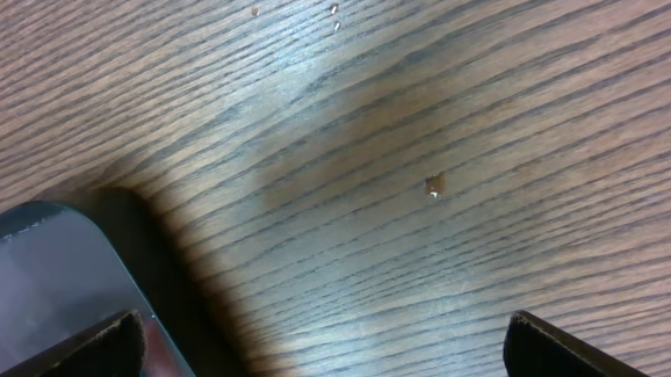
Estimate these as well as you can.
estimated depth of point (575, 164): 169 millimeters.
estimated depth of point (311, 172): 175 millimeters.
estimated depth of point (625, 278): 184 millimeters.
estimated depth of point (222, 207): 181 millimeters.
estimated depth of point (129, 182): 179 millimeters.
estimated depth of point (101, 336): 76 millimeters.
